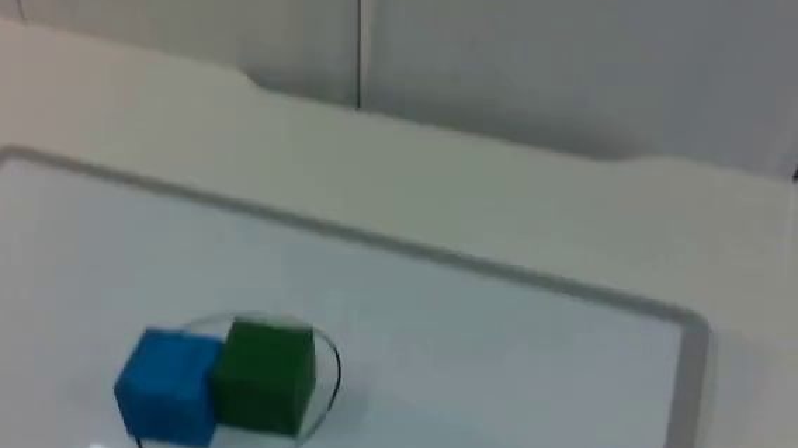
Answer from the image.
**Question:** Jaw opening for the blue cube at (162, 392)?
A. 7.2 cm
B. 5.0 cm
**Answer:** B.

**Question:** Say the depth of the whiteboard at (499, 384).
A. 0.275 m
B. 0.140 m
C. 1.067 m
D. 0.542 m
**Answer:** D.

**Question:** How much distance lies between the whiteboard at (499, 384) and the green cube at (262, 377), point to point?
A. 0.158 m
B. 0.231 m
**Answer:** A.

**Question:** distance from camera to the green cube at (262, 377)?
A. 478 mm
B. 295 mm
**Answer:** A.

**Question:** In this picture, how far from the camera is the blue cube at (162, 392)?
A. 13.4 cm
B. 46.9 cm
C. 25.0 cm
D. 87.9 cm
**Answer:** B.

